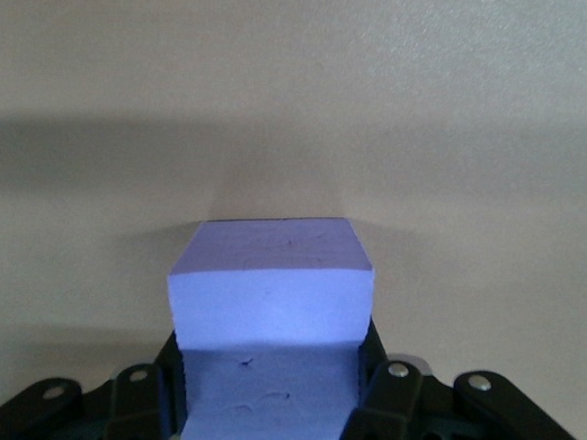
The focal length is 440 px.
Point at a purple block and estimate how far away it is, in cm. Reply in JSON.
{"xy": [272, 296], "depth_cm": 12.0}
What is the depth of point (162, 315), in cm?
18.6
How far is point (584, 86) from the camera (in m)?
0.176
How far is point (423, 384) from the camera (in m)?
0.114
